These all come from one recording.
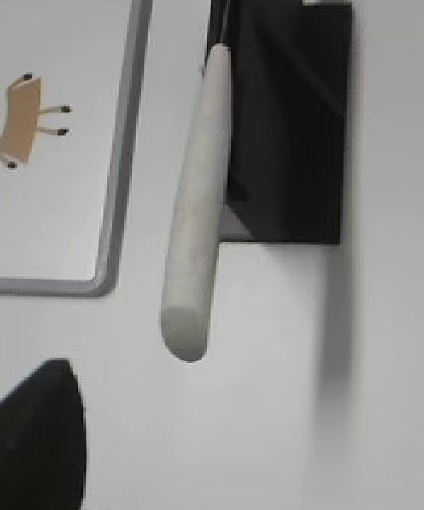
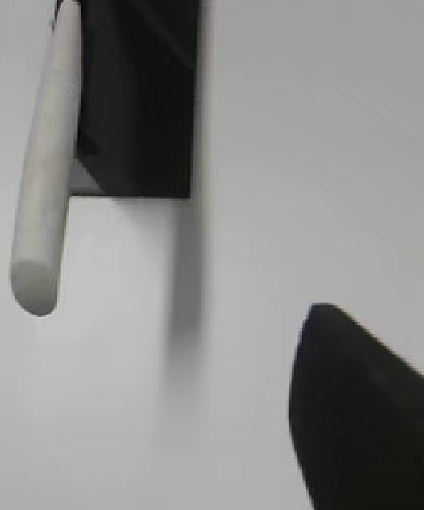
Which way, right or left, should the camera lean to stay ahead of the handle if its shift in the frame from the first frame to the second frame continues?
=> left
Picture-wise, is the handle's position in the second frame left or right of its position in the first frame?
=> left
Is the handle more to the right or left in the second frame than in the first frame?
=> left
